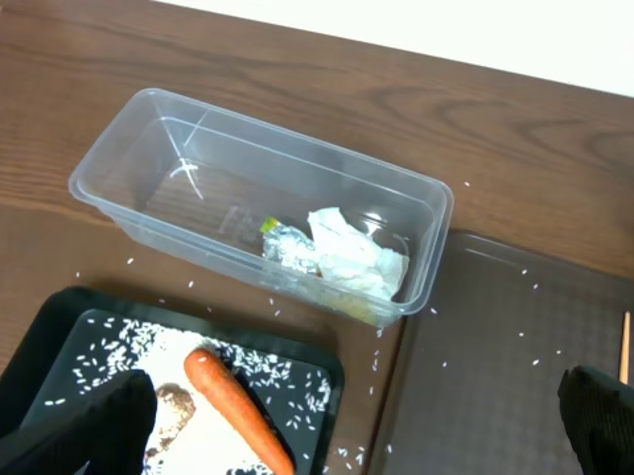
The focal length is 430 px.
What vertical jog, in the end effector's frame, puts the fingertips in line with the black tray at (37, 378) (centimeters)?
20.1 cm down
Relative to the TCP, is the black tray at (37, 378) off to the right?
nope
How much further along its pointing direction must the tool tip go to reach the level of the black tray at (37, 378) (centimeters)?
20.8 cm
